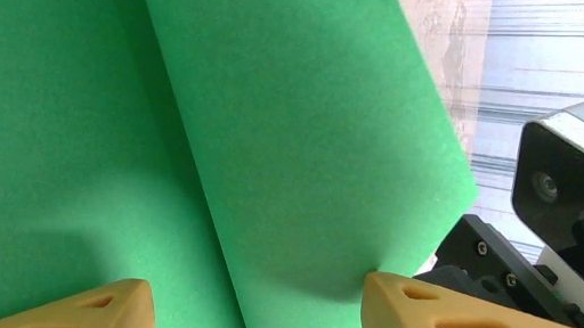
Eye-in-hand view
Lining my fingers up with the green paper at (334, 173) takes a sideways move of 0.015 m right.
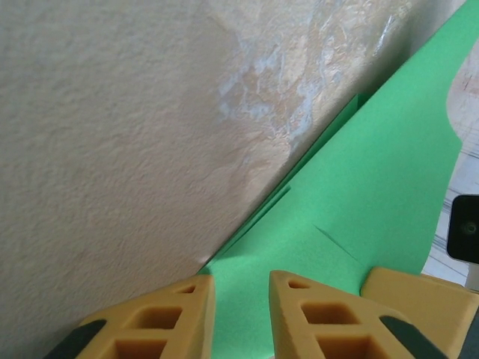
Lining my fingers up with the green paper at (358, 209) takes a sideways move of 0.058 m right.
